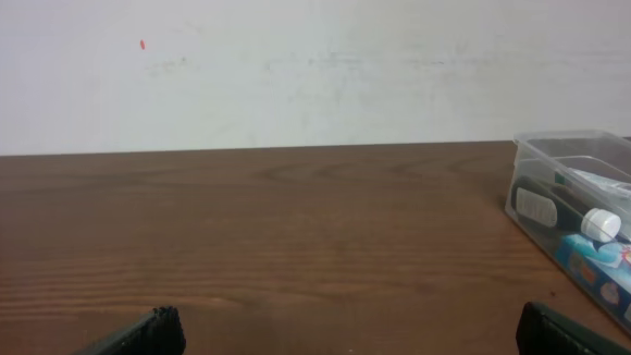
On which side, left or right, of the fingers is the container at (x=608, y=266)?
right
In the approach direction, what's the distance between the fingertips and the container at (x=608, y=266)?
18.5cm
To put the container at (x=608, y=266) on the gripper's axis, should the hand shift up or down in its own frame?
down
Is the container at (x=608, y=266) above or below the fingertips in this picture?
above
